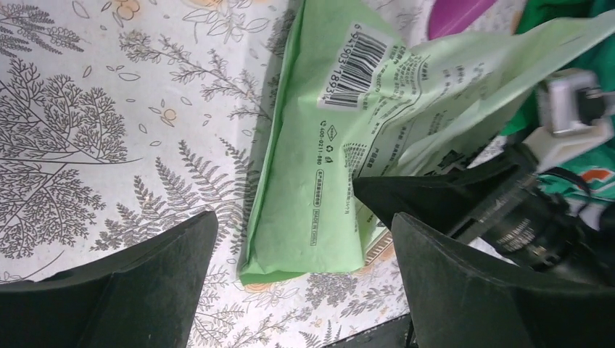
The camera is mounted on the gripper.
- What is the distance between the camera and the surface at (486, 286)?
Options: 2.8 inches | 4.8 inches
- 2.8 inches
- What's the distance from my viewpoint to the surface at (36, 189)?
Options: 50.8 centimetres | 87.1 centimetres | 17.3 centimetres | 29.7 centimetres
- 17.3 centimetres
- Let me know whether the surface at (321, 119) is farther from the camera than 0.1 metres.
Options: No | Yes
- Yes
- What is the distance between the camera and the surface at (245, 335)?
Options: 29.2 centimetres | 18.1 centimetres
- 29.2 centimetres
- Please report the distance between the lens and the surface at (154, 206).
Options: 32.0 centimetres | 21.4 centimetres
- 21.4 centimetres
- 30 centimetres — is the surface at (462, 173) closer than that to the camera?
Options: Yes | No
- Yes
